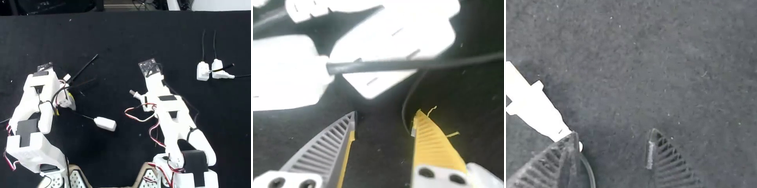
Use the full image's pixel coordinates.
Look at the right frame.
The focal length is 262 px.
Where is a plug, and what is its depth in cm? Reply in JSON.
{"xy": [528, 104], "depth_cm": 12.0}
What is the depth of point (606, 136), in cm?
13.1
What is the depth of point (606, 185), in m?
0.132
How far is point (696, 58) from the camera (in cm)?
13.5
